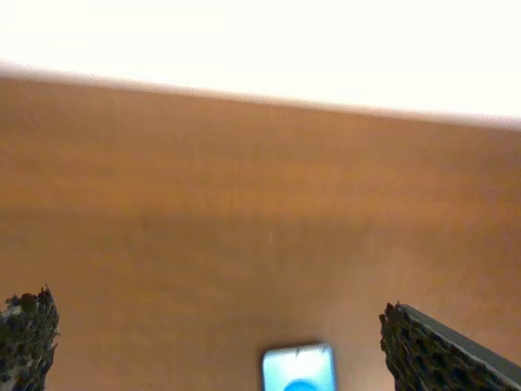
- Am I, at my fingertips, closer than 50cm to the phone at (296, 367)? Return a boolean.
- True
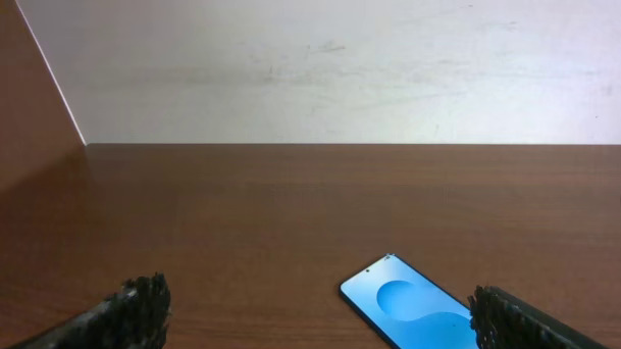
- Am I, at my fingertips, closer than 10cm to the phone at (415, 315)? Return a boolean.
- False
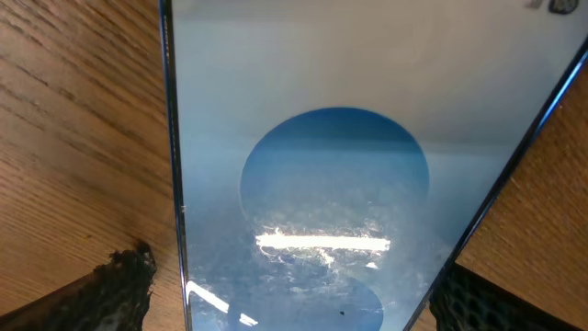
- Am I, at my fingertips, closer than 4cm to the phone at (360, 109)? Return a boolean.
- False
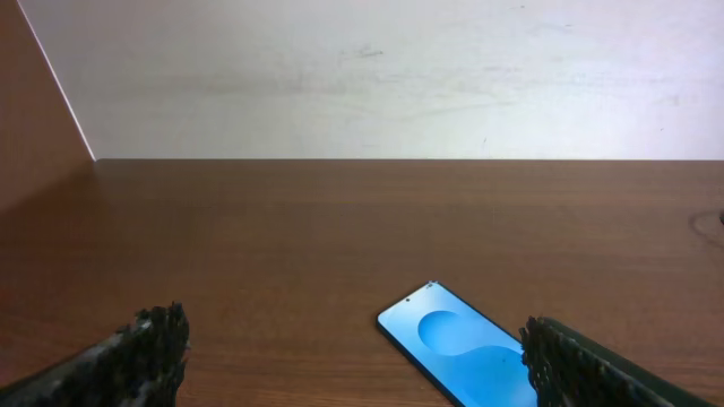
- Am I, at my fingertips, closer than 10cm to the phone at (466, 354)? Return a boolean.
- False
